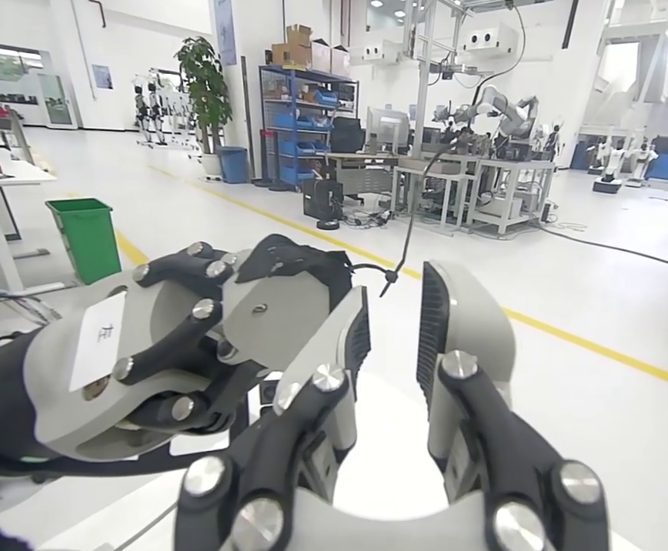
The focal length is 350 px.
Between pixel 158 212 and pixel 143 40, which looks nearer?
pixel 158 212

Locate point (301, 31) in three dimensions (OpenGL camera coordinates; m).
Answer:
(-0.388, 3.350, -4.986)

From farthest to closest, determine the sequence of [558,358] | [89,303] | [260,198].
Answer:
[260,198]
[558,358]
[89,303]

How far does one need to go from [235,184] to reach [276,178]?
2.015 ft

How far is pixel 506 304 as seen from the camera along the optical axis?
2174 mm

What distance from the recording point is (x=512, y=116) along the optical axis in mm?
3264

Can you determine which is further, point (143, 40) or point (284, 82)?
point (143, 40)

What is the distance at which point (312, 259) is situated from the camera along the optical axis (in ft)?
0.418

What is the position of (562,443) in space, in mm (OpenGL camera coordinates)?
(870, -640, -1149)

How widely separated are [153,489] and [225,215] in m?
3.807

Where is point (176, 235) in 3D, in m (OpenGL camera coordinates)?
(-1.332, 0.345, -3.301)

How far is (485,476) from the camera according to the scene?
0.207 ft

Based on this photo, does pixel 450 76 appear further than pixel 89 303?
Yes

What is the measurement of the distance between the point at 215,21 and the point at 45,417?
6436mm

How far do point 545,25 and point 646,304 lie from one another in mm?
5435

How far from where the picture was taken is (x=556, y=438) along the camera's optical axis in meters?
1.175

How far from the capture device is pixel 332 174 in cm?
421.3

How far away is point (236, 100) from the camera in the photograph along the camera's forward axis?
5.394 metres

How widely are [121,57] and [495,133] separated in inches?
248.06

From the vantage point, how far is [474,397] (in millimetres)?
77

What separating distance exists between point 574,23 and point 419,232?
4708 millimetres

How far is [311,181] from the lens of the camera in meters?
4.072

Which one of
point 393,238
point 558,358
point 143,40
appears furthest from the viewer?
point 143,40
